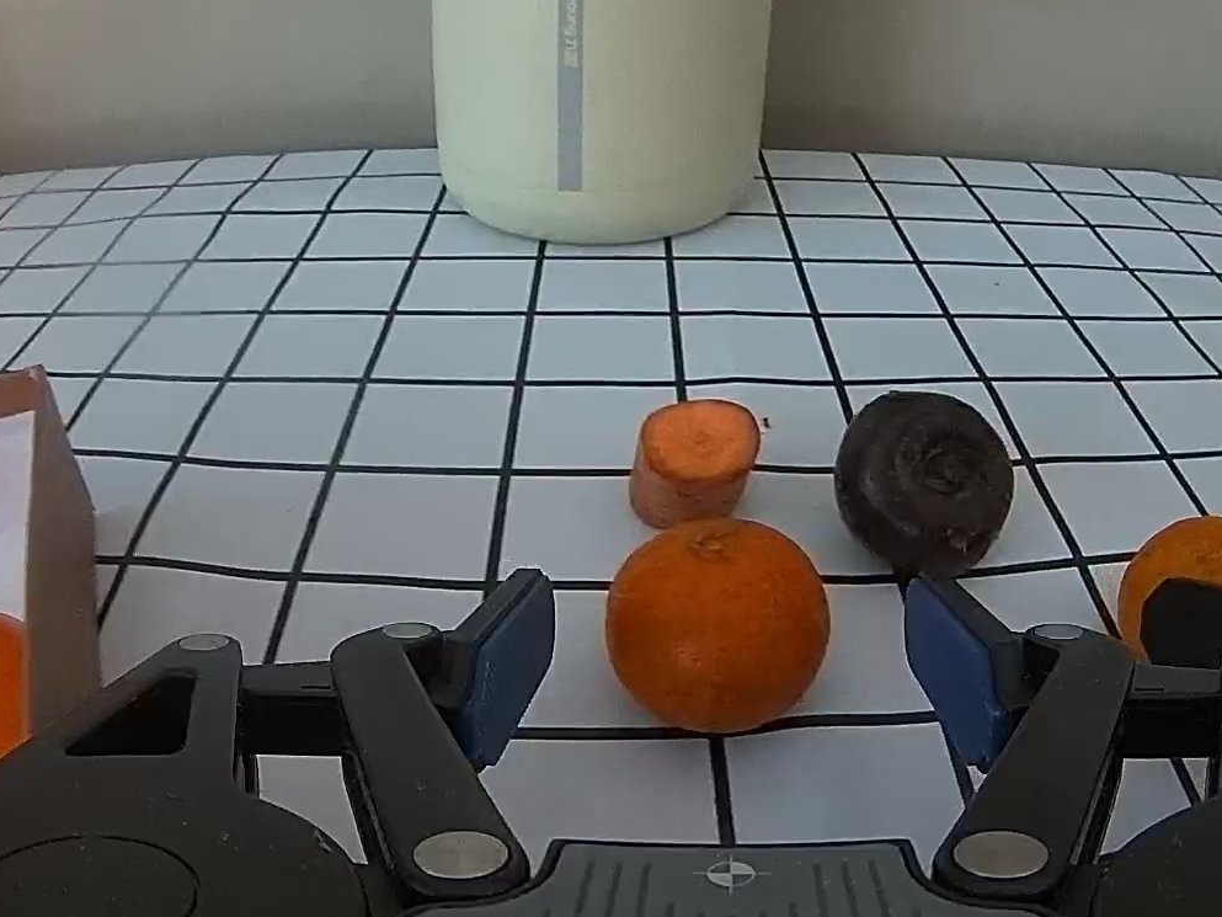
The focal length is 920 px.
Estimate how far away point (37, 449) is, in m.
0.149
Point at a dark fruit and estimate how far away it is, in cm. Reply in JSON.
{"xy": [924, 497], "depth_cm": 19.6}
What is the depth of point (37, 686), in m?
0.110
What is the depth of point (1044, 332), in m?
0.305
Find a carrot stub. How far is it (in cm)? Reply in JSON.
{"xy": [693, 460], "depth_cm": 20.3}
